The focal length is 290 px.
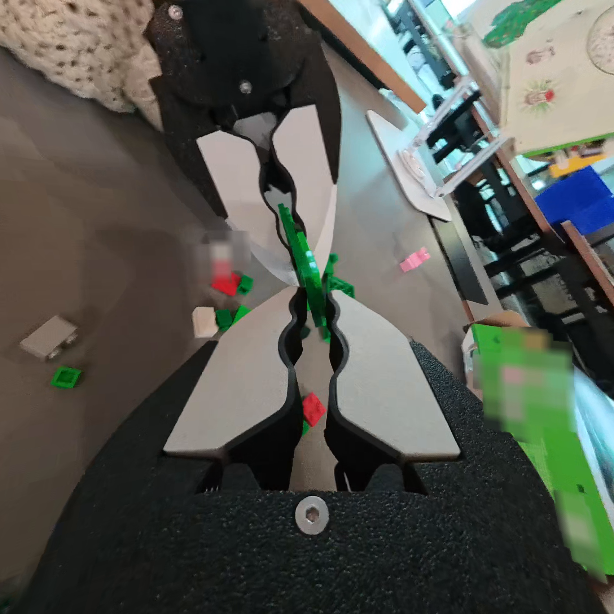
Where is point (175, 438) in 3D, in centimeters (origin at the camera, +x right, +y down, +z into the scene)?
(-2.9, 3.0, 6.5)

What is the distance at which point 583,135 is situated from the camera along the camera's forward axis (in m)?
0.33

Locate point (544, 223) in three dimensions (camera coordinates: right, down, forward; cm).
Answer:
(116.0, -40.5, 139.0)

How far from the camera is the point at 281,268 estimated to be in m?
0.17

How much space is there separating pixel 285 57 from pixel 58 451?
203mm

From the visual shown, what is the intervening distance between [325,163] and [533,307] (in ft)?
13.32

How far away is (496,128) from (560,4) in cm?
164.4

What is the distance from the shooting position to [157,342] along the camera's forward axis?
157 millimetres

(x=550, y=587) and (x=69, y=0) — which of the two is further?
(x=69, y=0)

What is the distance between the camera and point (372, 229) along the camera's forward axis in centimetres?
36.1

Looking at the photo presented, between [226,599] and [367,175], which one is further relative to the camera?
[367,175]

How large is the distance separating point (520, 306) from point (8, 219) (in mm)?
4067

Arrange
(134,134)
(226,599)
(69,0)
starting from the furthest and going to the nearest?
1. (134,134)
2. (69,0)
3. (226,599)

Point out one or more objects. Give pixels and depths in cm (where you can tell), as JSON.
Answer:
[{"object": "grey table", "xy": [81, 201], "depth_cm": 16.7}, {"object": "green lego plate", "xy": [311, 272], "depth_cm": 12.1}, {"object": "white brick", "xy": [204, 321], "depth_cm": 16.9}, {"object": "pink brick", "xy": [414, 260], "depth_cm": 36.2}, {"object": "red brick", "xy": [227, 283]}]

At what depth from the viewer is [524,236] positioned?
2.02 m

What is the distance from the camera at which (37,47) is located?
170mm

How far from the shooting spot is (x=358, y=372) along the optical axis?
0.08 metres

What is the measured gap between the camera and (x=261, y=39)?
14.7cm
